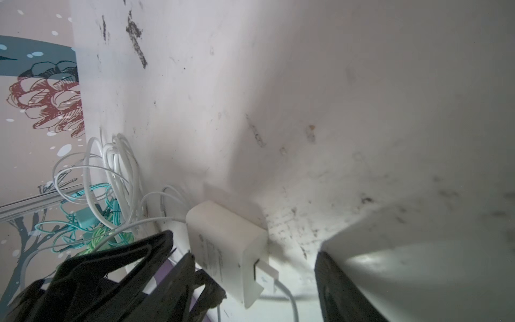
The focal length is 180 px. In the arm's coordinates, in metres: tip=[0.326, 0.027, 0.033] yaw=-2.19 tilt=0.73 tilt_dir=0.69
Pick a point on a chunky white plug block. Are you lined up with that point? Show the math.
Chunky white plug block: at (228, 242)
Where the gripper would land if lowered straight down: (280, 236)
Error right in the picture: about -0.022 m
Error up in the picture: about -0.001 m
Picture right, in the arm's axes = (cos(yaw), sin(yaw)) = (cos(-2.19), sin(-2.19)) = (-0.580, -0.814)
Picture up, in the arm's axes = (-sin(yaw), cos(yaw)) = (0.814, -0.580)
Move = error right * picture right + error up * picture up = -0.022 * (-0.580, -0.814) + (-0.001) * (0.814, -0.580) = (0.012, 0.018) m
New position = tip + move = (0.326, 0.027) + (0.012, 0.018) = (0.338, 0.045) m
Length of the move = sqrt(0.012^2 + 0.018^2) = 0.022 m
Lined up (within 0.02 m)? 0.022 >= 0.02, so no
